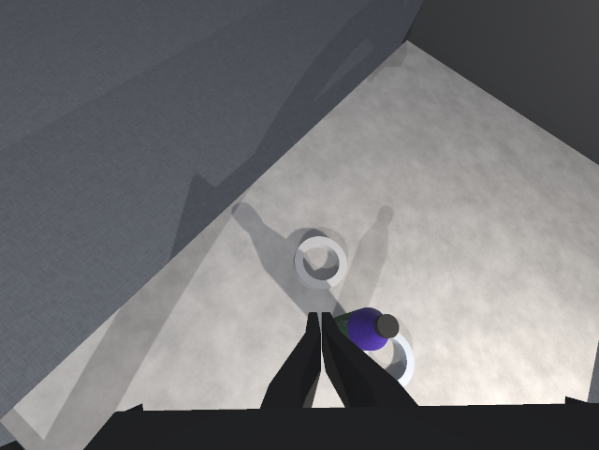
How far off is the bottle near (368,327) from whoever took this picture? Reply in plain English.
The distance from the camera to the bottle near (368,327) is 38.7 cm.
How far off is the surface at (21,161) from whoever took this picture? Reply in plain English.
Measured from the camera, the surface at (21,161) is 134.6 cm away.
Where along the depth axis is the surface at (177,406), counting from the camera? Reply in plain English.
The surface at (177,406) has a depth from the camera of 45.1 cm.
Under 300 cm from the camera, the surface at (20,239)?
yep
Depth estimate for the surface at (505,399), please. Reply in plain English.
From the viewpoint of this photo, the surface at (505,399) is 54.4 cm away.
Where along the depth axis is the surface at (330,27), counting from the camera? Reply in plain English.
The z-distance from the camera to the surface at (330,27) is 218.1 cm.
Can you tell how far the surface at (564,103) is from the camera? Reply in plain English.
The photo places the surface at (564,103) at a depth of 82.0 cm.
